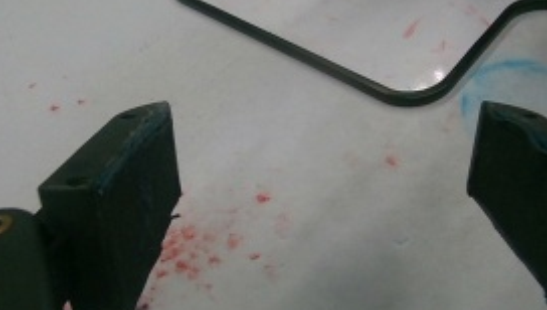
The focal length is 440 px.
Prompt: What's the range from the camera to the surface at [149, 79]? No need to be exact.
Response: Approx. 8 inches

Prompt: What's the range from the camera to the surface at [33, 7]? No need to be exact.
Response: Approx. 10 inches

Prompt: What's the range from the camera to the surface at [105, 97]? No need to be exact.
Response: Approx. 8 inches

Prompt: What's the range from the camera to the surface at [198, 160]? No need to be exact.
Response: Approx. 7 inches

